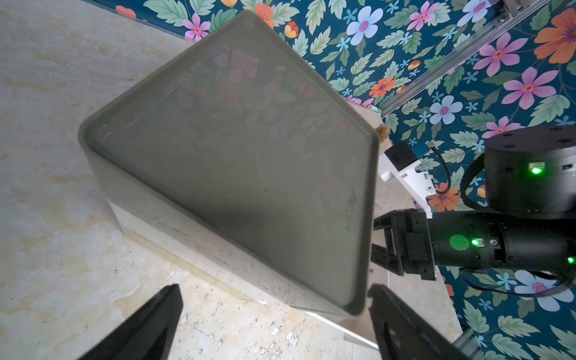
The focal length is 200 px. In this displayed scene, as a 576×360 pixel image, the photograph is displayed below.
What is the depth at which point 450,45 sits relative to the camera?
0.621 meters

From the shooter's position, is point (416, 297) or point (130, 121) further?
point (416, 297)

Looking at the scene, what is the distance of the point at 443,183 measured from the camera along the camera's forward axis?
66.6 cm

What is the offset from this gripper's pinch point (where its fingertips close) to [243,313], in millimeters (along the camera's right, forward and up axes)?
(-53, 205, -134)

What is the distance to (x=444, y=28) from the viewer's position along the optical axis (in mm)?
570

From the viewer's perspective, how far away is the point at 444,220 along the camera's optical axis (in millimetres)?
205

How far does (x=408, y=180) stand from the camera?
0.766 ft

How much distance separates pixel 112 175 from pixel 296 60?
0.194m

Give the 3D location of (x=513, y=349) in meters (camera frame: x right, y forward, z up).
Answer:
(0.630, 0.537, -0.420)

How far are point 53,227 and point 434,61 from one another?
986 mm

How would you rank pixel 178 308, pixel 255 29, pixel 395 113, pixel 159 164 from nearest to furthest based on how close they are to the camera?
pixel 178 308 < pixel 159 164 < pixel 255 29 < pixel 395 113

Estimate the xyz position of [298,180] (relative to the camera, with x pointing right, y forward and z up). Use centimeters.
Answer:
(1.6, 16.5, 0.0)

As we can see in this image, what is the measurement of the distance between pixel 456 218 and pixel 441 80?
27.63 inches

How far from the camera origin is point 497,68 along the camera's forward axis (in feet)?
1.872

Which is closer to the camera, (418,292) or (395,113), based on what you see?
(418,292)

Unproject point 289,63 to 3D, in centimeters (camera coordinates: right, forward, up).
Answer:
(1.1, 21.2, 11.7)

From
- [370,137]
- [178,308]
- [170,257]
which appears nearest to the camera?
[178,308]

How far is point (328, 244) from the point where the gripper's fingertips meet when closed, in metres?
0.073

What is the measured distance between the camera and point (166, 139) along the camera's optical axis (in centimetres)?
12.1

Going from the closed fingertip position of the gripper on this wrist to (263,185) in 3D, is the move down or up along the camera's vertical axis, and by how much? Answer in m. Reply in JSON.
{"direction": "up", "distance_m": 0.048}

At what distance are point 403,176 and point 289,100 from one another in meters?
0.156

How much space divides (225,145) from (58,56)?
0.367m

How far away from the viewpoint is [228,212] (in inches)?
4.94

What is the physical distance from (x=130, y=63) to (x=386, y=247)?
483 millimetres

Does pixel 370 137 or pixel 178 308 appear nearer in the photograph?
pixel 178 308

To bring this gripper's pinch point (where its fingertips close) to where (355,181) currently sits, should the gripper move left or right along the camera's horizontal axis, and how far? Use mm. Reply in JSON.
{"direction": "right", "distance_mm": 77}

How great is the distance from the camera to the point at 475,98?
1.988 ft
